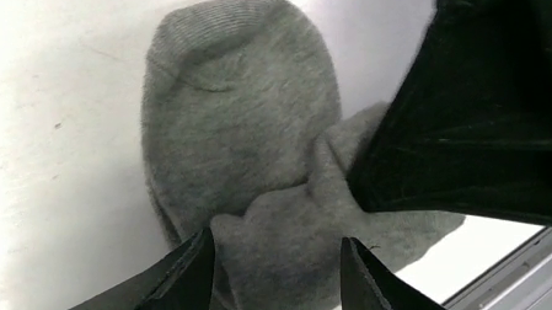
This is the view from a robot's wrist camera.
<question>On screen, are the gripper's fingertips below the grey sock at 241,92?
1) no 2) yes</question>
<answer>2</answer>
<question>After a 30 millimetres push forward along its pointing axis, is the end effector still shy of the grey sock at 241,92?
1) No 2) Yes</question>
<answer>2</answer>
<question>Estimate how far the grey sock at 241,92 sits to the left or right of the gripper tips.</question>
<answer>Left 14 millimetres</answer>
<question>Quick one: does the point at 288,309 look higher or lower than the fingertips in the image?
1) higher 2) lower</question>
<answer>2</answer>
